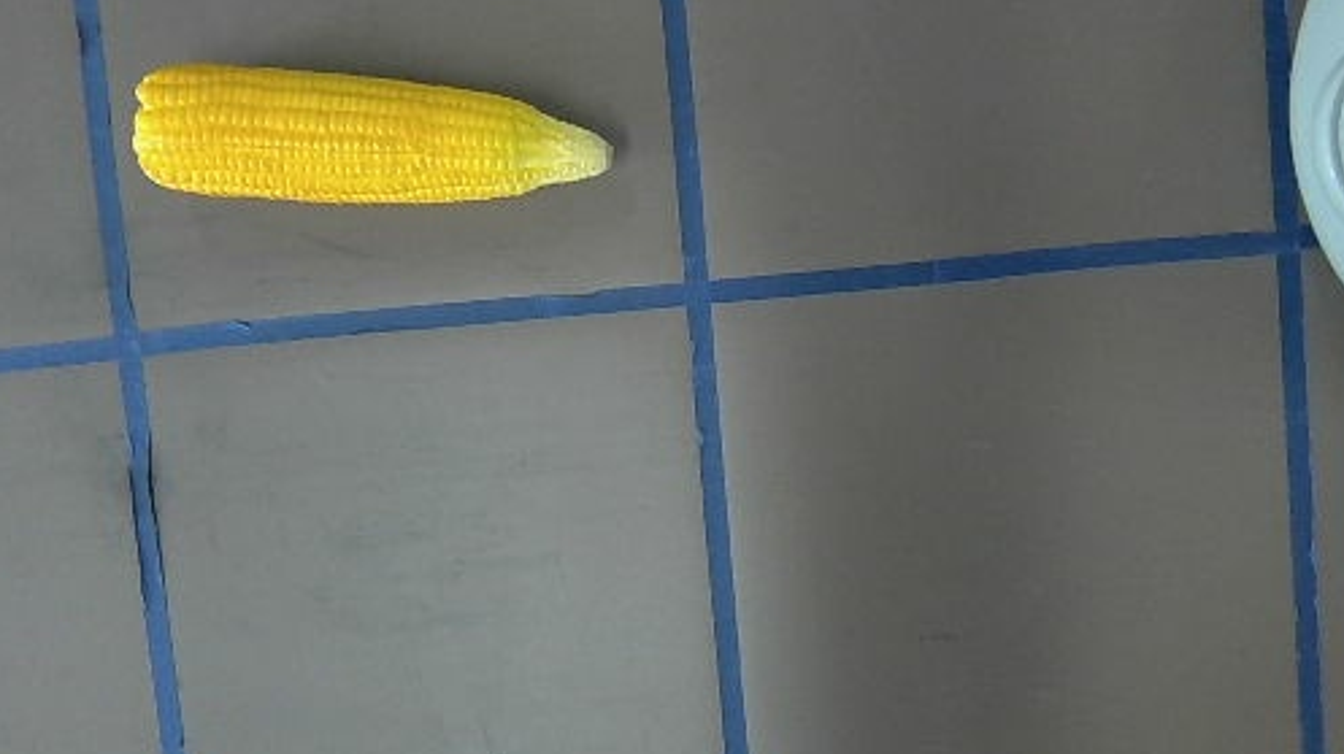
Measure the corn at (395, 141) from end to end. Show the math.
Real span ≈ 17.8 cm
Opposite edges: (137, 125), (609, 156)
Span in the image = √((609 - 137)² + (156 - 125)²) = 473 px
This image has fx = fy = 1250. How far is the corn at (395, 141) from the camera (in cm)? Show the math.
Depth = focal length · real span / span in the image = 1250 · 17.8 / 473 = 47.0 cm
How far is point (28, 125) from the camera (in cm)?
51.8
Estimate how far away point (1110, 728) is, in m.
0.521
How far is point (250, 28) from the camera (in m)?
0.513
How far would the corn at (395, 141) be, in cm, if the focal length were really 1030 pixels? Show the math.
Depth = focal length · real span / span in the image = 1030 · 17.8 / 473 = 38.8 cm
